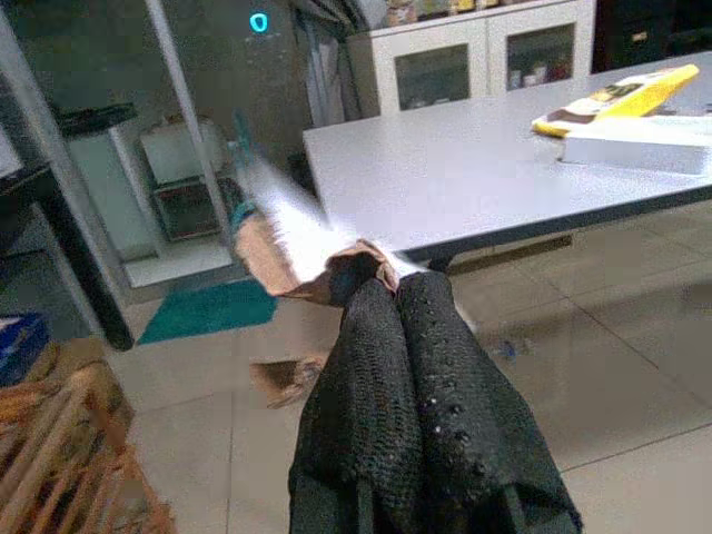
### what is distance of point (606, 99) to the camera
about 0.656 m

### what is distance of point (425, 231) to the camera
about 0.467 m

### what is distance of point (106, 483) to the camera
about 0.795 m

### what is distance of point (363, 384) to the camera
about 0.062 m

### what is distance of point (492, 237) to the camera
about 0.453 m

### what is distance of point (432, 244) to the camera
about 0.443 m

### Please tell me the depth of point (50, 456) as seen from the camera.
about 0.621 m

